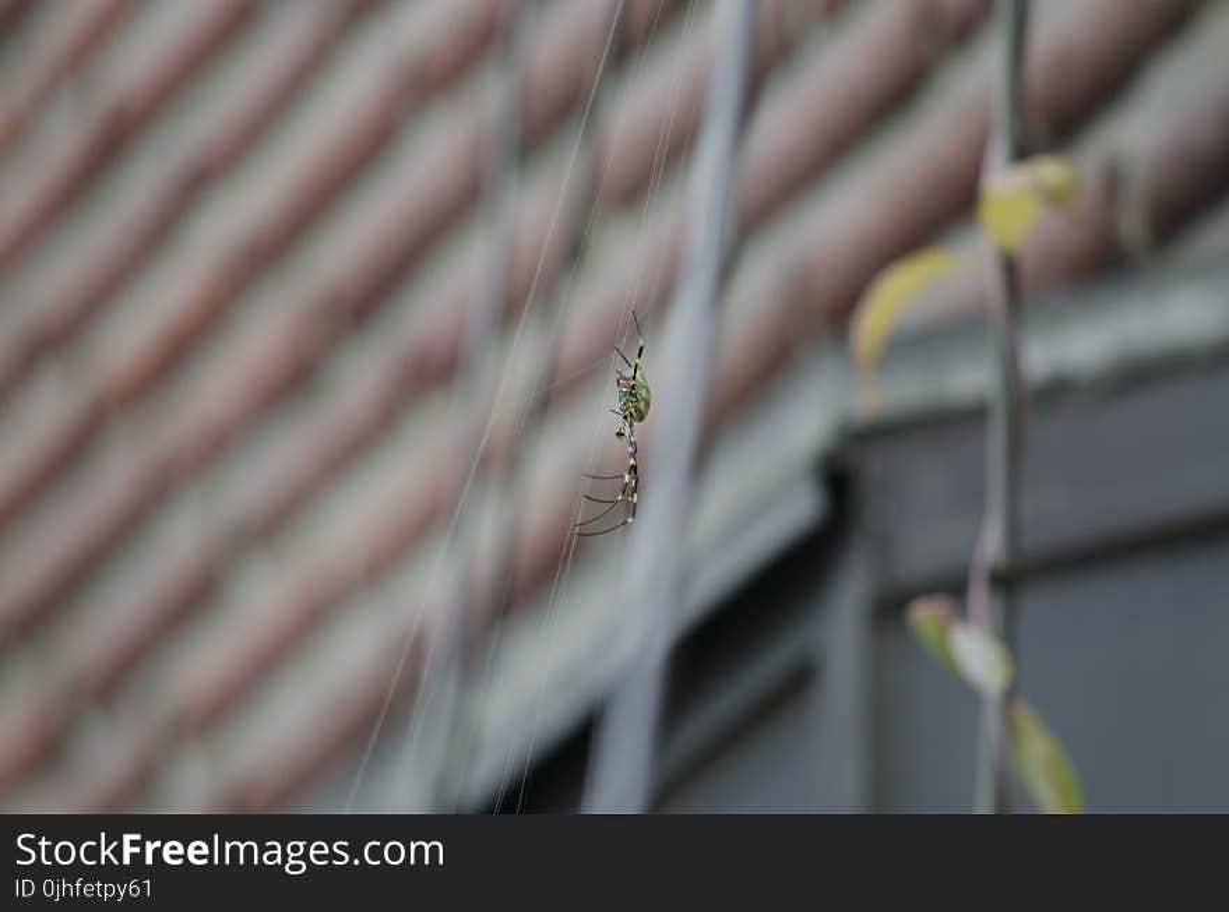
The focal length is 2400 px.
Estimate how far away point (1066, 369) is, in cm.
115.7
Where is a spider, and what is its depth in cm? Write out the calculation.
Position in the image: (627, 422)
Edge pixels: (611, 531), (633, 310)
Size in pixels = √((633 - 611)² + (531 - 310)²) = 222 px
Actual size ≈ 8.2 cm
Distance from the camera = focal length · actual size / size in pixels = 2400 · 8.2 / 222 = 88.6 cm
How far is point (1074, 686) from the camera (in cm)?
111.5
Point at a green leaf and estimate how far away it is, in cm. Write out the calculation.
Position in the image: (891, 302)
Edge pixels: (854, 361), (935, 247)
Size in pixels = √((935 - 854)² + (361 - 247)²) = 140 px
Actual size ≈ 4.4 cm
Distance from the camera = focal length · actual size / size in pixels = 2400 · 4.4 / 140 = 75.4 cm
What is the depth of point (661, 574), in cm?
51.2
